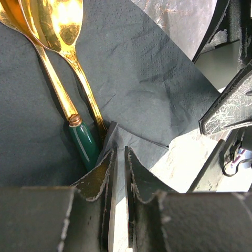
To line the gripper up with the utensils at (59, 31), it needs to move 2.9 cm left.
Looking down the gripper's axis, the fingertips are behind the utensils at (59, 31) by 2.0 cm.
